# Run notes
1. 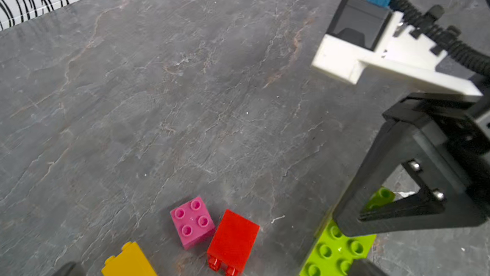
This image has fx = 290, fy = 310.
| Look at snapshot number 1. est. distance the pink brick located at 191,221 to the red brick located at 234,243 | 44 mm |
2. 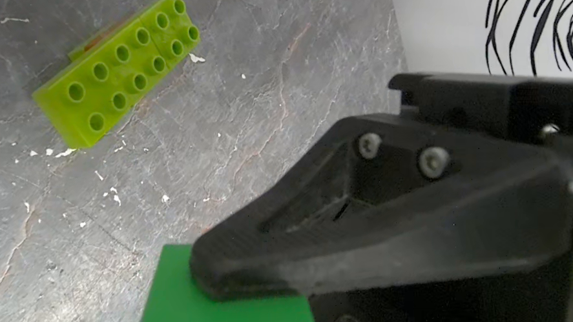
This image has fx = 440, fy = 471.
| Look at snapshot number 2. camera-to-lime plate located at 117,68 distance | 215 mm |
